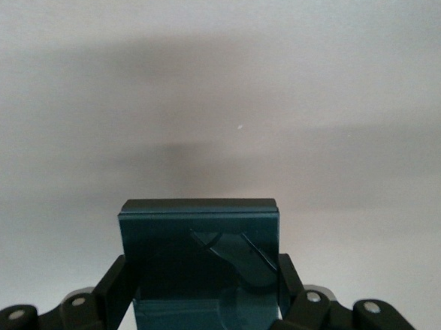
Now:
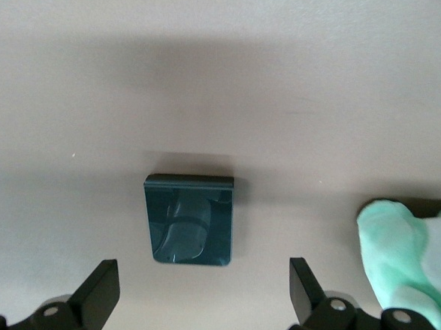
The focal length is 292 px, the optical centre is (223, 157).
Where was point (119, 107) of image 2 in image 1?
[286, 72]
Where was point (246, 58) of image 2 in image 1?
[414, 0]
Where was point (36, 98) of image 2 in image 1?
[204, 78]
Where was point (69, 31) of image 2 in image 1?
[242, 4]
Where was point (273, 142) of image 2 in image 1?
[434, 81]
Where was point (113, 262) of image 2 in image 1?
on the gripper
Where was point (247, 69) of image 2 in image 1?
[415, 12]
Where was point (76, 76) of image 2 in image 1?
[245, 49]
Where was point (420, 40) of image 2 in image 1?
out of view
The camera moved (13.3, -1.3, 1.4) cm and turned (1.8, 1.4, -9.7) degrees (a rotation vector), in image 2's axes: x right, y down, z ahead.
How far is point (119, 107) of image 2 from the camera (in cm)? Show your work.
In image 1: (286, 72)
Lens distortion: small
With the camera's turn undone = (286, 72) rotated by (-1.8, -1.4, 9.7) degrees = (291, 93)
Disparity in x = 291 - 119 = 172 px
Pixels from centre = 291 - 223 = 68 px
Depth = (focal length * move right - pixels from centre * move ahead) / disparity = (292 * 13.3 - 68 * 1.4) / 172 = (3883.6 - 95.2) / 172 = 3788.4 / 172 = 22.0 cm
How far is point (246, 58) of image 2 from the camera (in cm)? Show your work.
In image 1: (414, 0)
Lens distortion: small
With the camera's turn undone = (414, 0) rotated by (-1.8, -1.4, 9.7) degrees = (423, 47)
Disparity in x = 423 - 246 = 177 px
Pixels from centre = 423 - 223 = 200 px
Depth = (focal length * move right - pixels from centre * move ahead) / disparity = (292 * 13.3 - 200 * 1.4) / 177 = (3883.6 - 280) / 177 = 3603.6 / 177 = 20.4 cm
